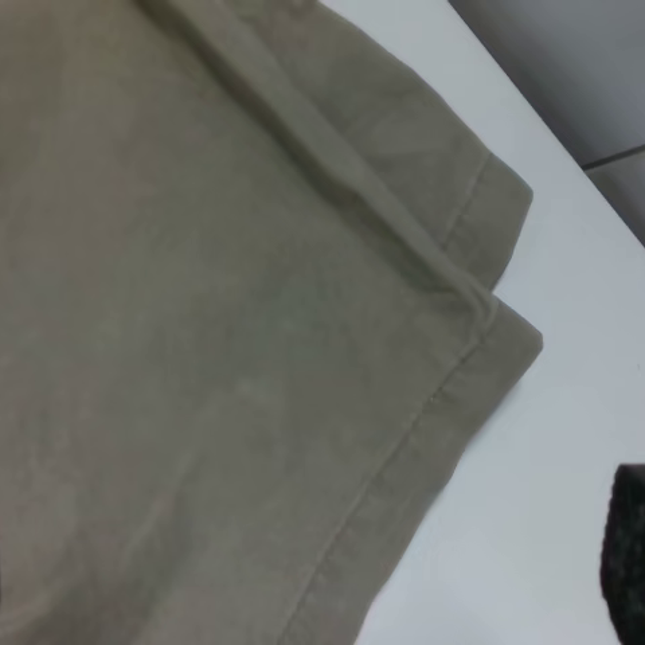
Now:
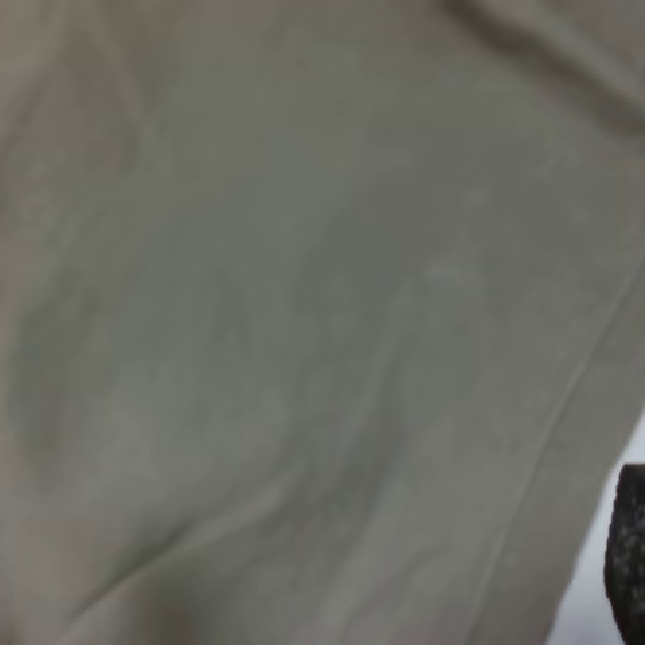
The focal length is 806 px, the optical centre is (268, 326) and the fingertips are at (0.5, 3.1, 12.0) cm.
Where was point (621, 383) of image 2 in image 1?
[393, 514]
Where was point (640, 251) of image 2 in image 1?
[422, 397]
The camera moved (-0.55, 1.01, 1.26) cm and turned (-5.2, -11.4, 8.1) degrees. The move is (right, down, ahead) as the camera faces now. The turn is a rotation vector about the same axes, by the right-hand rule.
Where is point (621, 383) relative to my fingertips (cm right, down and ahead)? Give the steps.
Same point in image 1: (393, 514)
Lens distortion: small, but the shift is too small to rely on once the turn is undone
Estimated depth: about 23.4 cm
Right of the camera: about 10.1 cm
Down from the camera: about 1.6 cm
From the fingertips = (right, down, depth) - fingertips = (10.1, 1.6, 23.4) - (0.5, 3.1, 12.0) = (9.6, -1.5, 11.4) cm
Between the fingers? no
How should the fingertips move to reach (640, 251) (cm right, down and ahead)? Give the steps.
Same point in image 1: (422, 397)
Lens distortion: too large to triangulate
Estimated depth: about 24.0 cm
Right of the camera: about 10.9 cm
Down from the camera: about -2.2 cm
From the fingertips = (right, down, depth) - fingertips = (10.9, -2.2, 24.0) - (0.5, 3.1, 12.0) = (10.4, -5.3, 12.0) cm
Between the fingers? no
